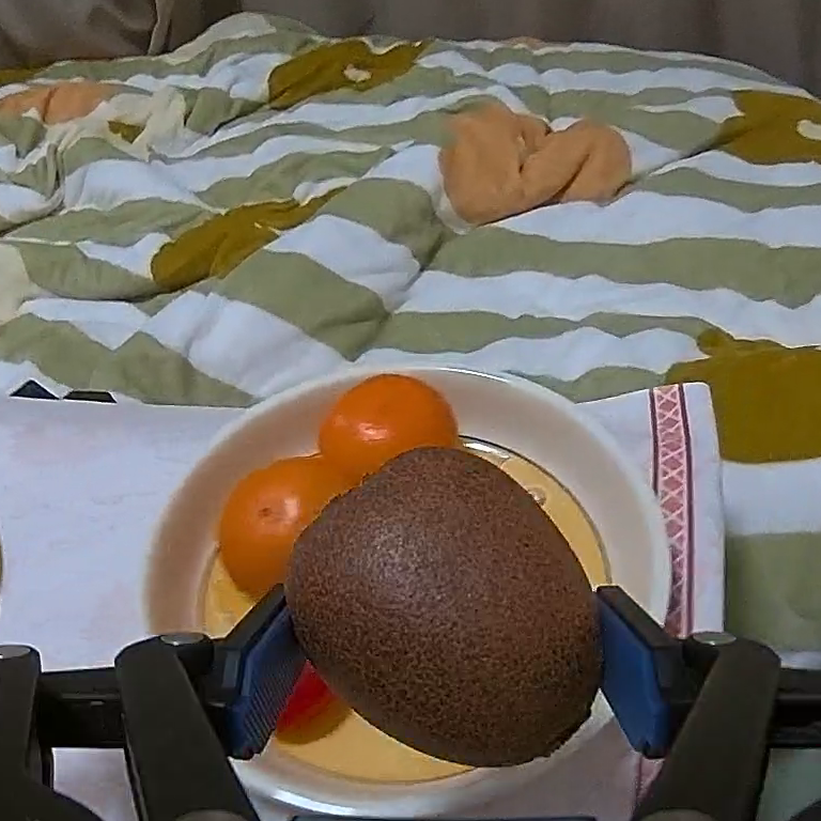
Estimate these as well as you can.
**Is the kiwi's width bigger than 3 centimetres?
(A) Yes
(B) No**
(A) Yes

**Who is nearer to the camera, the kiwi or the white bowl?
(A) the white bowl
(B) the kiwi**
(B) the kiwi

